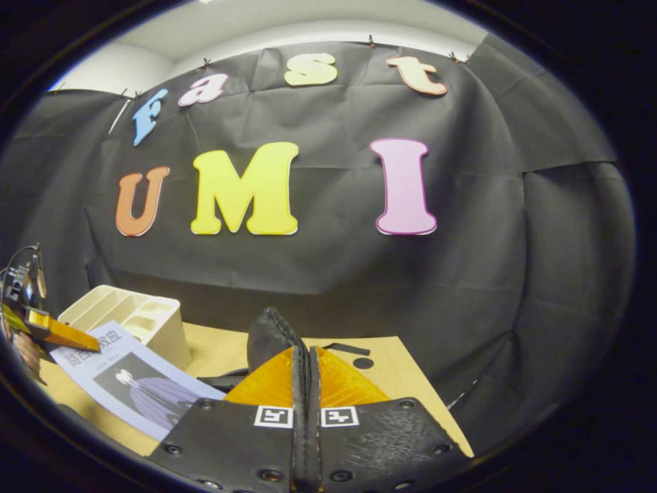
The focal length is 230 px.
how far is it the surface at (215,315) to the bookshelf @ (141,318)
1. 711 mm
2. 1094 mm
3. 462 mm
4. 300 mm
4. 300 mm
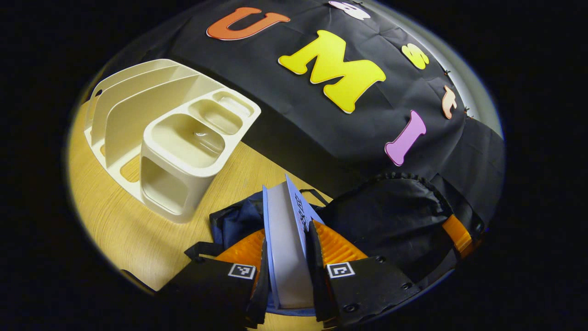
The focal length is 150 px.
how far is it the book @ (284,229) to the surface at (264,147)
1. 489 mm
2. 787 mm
1. 489 mm
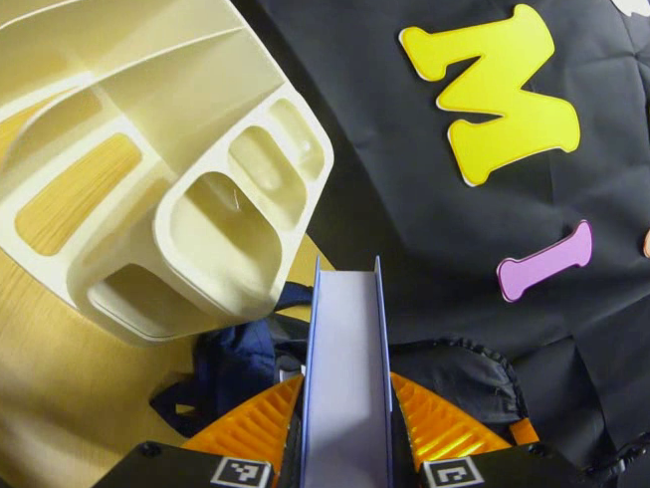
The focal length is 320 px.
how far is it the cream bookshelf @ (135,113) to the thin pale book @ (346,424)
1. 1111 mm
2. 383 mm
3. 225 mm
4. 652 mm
2. 383 mm
